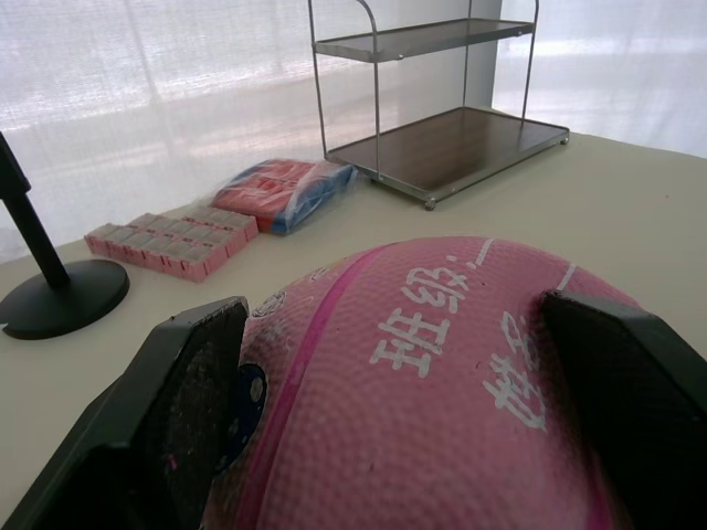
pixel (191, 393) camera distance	7.2 cm.
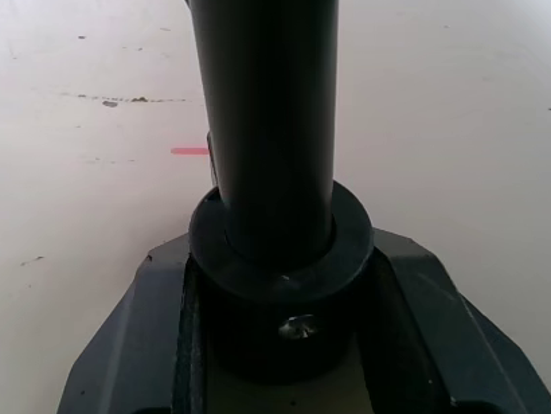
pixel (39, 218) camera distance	11.2 cm.
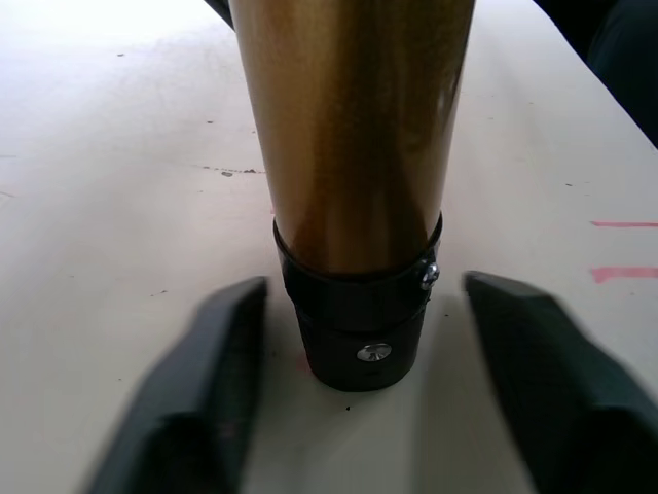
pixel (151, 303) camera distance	10.6 cm.
